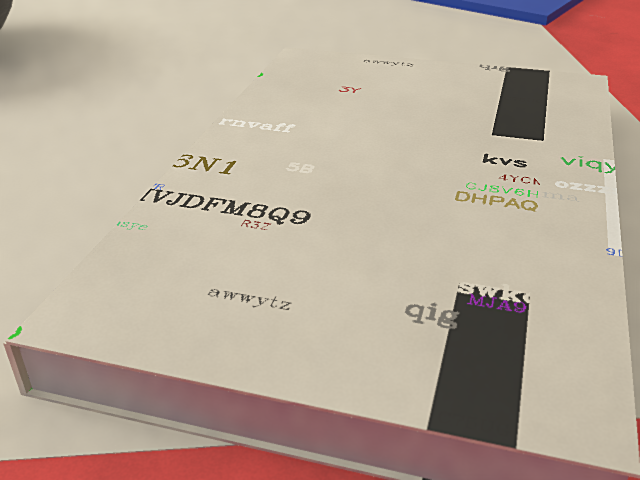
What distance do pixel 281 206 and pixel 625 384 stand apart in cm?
11.6

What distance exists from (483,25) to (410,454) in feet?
1.110

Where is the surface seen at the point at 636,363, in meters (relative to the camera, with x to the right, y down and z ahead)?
(0.088, 0.034, 0.202)

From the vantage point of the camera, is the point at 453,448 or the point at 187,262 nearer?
the point at 453,448

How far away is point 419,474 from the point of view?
6.70 inches

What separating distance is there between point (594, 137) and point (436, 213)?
84 millimetres

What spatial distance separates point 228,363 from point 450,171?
0.116 meters

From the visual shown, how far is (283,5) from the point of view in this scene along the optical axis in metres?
0.482

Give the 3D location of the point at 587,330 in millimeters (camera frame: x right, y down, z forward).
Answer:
(68, 23, 184)

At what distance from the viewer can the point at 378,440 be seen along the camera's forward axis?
0.168m

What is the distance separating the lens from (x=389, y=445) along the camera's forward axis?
0.168 meters

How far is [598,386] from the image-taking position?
168mm

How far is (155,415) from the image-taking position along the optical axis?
18.7 centimetres

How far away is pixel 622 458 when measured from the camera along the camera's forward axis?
0.497ft

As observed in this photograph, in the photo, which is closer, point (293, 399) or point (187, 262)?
point (293, 399)

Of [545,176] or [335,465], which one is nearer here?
[335,465]

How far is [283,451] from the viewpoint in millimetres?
177
